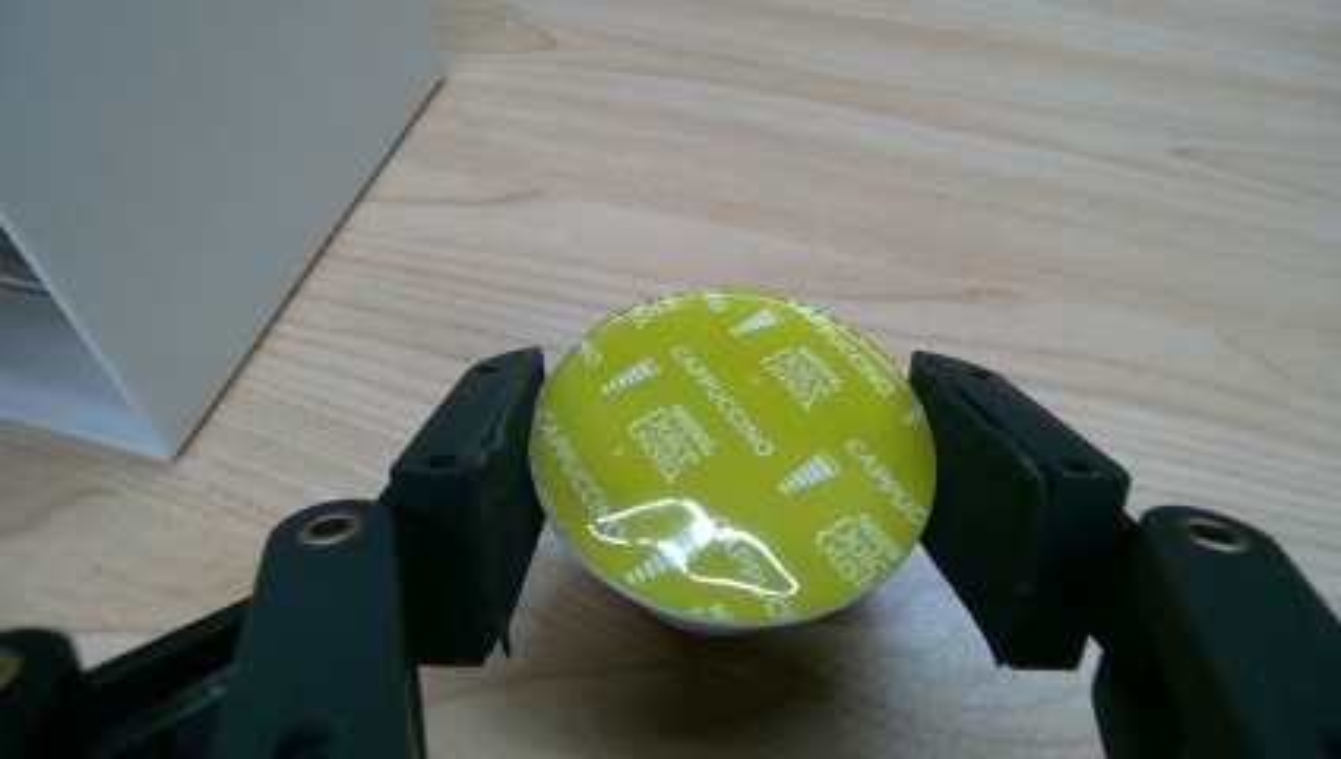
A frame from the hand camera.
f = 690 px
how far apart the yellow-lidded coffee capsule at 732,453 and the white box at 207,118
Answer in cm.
11.3
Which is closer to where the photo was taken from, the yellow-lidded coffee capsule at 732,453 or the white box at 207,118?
yellow-lidded coffee capsule
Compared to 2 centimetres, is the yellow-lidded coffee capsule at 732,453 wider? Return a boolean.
true
